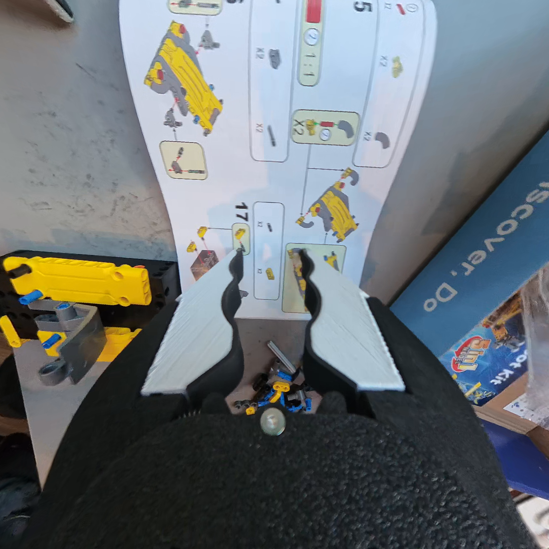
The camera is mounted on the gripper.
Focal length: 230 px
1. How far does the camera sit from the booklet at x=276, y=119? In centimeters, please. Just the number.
11.2
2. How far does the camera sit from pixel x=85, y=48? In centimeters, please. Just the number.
10.9
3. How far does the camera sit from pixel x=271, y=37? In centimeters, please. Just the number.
10.2
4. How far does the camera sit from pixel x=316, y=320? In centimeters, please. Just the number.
8.4
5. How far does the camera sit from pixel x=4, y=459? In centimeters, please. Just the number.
71.9
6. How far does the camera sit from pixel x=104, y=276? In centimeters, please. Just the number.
12.8
